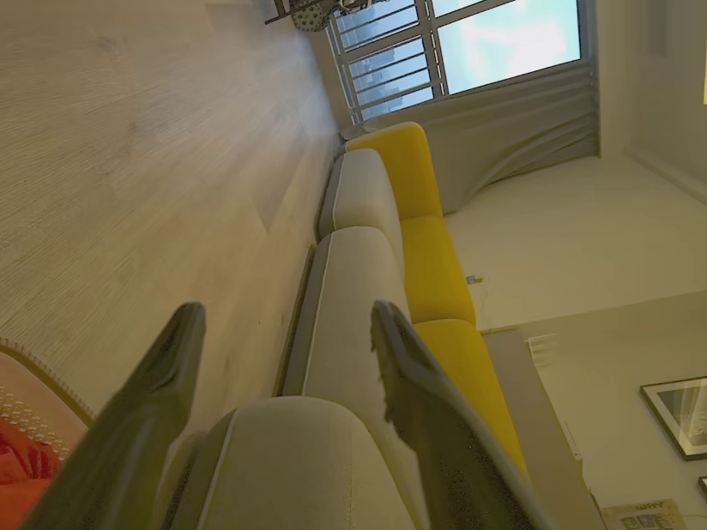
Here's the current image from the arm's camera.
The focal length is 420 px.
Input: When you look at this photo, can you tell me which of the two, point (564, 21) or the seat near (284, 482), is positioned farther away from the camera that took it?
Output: Point (564, 21).
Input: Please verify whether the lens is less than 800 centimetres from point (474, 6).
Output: Yep.
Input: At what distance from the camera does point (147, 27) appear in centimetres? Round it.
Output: Approx. 95 centimetres.
